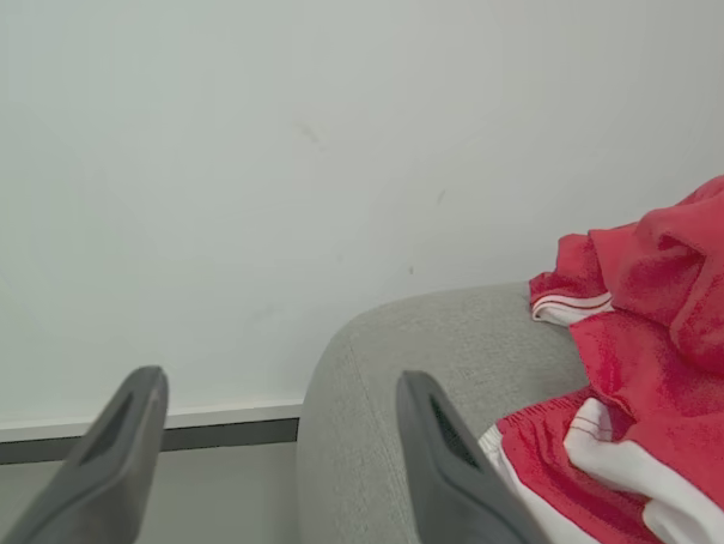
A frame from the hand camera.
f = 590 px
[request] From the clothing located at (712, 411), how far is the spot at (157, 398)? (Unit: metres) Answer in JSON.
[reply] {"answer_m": 0.215}
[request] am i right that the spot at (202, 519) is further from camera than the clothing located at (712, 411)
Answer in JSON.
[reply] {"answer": true}
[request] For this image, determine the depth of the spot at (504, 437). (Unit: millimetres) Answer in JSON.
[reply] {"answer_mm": 270}
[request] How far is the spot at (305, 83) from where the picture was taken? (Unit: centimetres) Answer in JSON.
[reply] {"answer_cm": 64.0}
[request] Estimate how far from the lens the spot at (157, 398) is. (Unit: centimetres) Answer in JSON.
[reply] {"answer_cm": 9.5}
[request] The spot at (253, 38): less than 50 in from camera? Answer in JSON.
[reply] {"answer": true}
